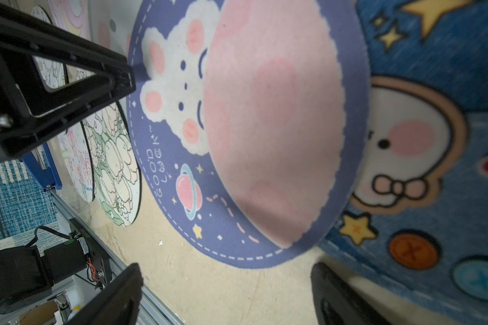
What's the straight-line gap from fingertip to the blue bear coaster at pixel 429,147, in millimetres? 93 mm
